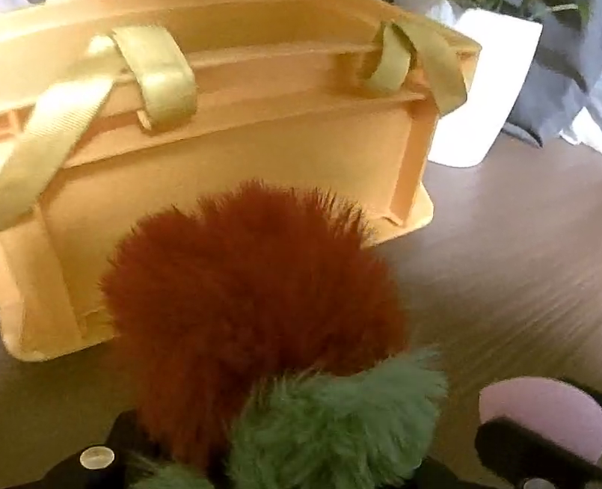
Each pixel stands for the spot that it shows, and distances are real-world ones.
point (322, 171)–point (362, 81) distance: 5.6 cm.
point (362, 81) depth beyond point (560, 450): 9.6 cm.
measured distance point (181, 182) to point (131, 131): 4.1 cm.
depth at point (383, 407): 6.8 cm.
point (181, 182) camera range: 19.5 cm.
depth reading for point (185, 110): 15.8 cm.
